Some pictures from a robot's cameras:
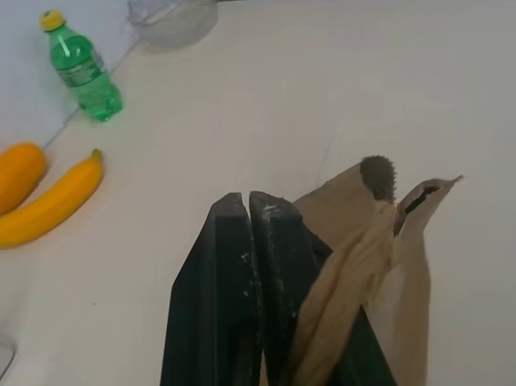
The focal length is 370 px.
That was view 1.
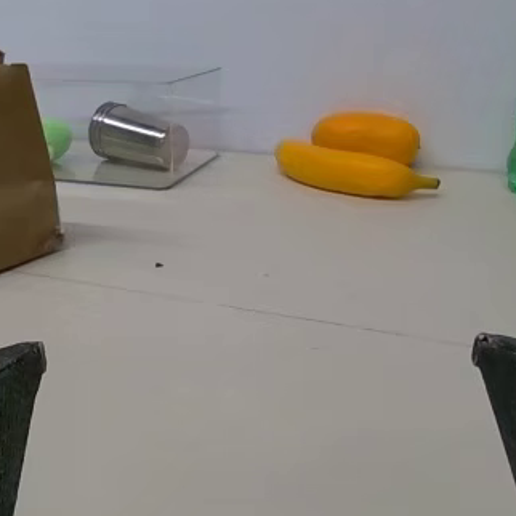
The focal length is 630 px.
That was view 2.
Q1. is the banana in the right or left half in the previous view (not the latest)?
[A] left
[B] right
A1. [A]

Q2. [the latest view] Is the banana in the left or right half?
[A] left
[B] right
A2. [B]

